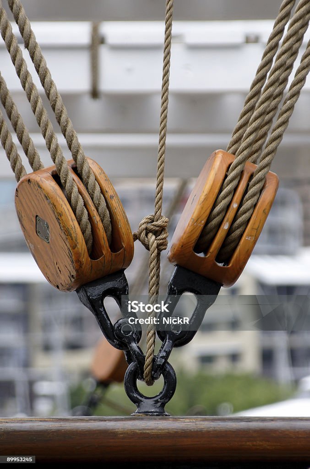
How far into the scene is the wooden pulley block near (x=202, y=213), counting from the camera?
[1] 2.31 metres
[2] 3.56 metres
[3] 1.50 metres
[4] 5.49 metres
3
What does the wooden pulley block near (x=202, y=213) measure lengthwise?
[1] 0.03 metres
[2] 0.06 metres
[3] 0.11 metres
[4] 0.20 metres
4
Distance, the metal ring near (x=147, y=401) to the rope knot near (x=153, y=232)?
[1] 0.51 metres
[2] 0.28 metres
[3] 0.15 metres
2
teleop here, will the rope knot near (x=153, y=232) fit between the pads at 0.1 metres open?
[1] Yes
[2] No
1
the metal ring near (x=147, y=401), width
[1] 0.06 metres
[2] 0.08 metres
2
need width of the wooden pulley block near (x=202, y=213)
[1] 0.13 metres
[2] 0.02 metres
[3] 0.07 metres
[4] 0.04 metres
1
